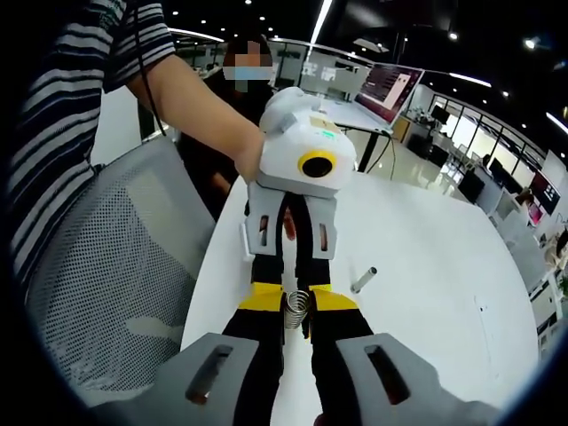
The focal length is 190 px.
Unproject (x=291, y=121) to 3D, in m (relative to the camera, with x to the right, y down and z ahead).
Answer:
(0.000, -0.065, 0.126)

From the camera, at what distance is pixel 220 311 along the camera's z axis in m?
0.200

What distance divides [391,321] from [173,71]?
1.529ft

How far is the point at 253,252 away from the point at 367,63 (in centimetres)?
611.5

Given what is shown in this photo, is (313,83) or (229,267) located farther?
(313,83)

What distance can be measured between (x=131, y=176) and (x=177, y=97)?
0.111m

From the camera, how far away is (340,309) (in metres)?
0.081

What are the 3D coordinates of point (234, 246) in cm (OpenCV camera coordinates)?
(-9.0, 5.6, 28.2)

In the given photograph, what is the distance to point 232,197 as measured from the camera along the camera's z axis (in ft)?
1.208

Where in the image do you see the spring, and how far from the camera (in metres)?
(297,301), 0.115 metres

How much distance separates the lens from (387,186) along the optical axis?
0.528m

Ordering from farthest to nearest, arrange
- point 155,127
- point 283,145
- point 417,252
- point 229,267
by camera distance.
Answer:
point 155,127
point 417,252
point 229,267
point 283,145

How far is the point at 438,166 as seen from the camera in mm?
3794

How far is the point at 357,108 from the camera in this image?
0.654 metres

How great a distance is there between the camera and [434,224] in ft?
1.407

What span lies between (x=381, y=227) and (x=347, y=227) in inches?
3.39

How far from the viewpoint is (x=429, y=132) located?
140.93 inches

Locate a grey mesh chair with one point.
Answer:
(106,266)

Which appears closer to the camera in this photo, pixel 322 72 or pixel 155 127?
pixel 155 127
